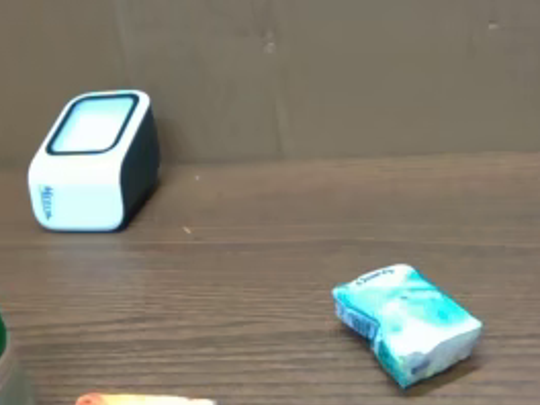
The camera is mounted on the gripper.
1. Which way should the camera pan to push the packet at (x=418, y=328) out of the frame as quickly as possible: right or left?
Left.
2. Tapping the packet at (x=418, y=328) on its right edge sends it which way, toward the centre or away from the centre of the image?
Toward the centre.
